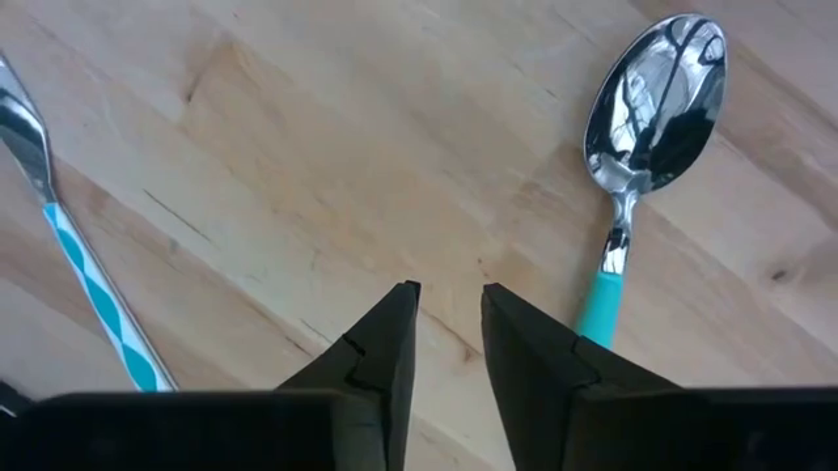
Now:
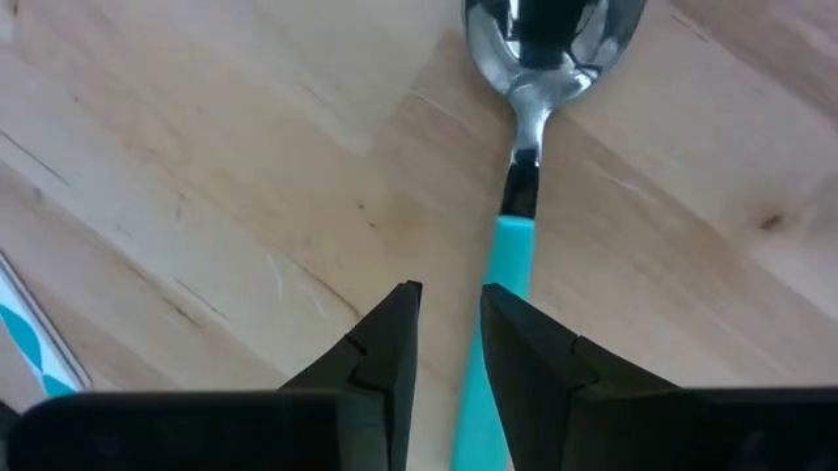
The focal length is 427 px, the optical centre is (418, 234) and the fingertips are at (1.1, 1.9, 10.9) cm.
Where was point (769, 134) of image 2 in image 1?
[778, 217]
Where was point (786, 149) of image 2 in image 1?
[789, 227]
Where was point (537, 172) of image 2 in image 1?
[627, 241]
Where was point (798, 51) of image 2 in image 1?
[797, 167]
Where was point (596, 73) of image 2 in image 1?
[672, 175]
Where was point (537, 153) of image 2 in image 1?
[626, 228]
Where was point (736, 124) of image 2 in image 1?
[758, 211]
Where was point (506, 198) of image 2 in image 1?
[601, 259]
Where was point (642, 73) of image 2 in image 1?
[701, 179]
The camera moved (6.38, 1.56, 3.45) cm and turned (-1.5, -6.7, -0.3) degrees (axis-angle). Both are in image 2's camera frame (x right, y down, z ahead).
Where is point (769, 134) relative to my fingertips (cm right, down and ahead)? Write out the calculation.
Same point in image 1: (778, 217)
Lens distortion: small
Without the rotation = (778, 217) rotated by (1.5, 6.7, 0.3) degrees = (874, 205)
Shift in x = 874 - 769 = 105 px
Pixels from centre = 874 - 418 = 456 px
Depth = (focal length * move right - pixels from centre * move ahead) / shift = (427 * 6.38 - 456 * 3.45) / 105 = (2724.26 - 1573.2) / 105 = 1151.06 / 105 = 11.0 cm
Right of the camera ~ 9.2 cm
Down from the camera ~ -2.6 cm
Offset = (right, down, depth) - fingertips = (9.2, -2.6, 11.0) - (1.1, 1.9, 10.9) = (8.1, -4.5, 0.1) cm
Would the fingertips close on that exact spot? no
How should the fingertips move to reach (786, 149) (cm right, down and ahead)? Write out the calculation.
Same point in image 1: (789, 227)
Lens distortion: small
Without the rotation = (789, 227) rotated by (1.5, 6.7, 0.3) degrees = (887, 217)
Shift in x = 887 - 786 = 101 px
Pixels from centre = 887 - 418 = 469 px
Depth = (focal length * move right - pixels from centre * move ahead) / shift = (427 * 6.38 - 469 * 3.45) / 101 = (2724.26 - 1618.05) / 101 = 1106.21 / 101 = 11.0 cm
Right of the camera = (x - centre x) * depth / focal length = (786 - 418) * 11.0 / 427 = 9.5 cm
Down from the camera = (y - centre y) * depth / focal length = (149 - 234) * 11.0 / 427 = -2.2 cm
Offset = (right, down, depth) - fingertips = (9.5, -2.2, 11.0) - (1.1, 1.9, 10.9) = (8.4, -4.1, 0.1) cm
Would the fingertips close on that exact spot? no
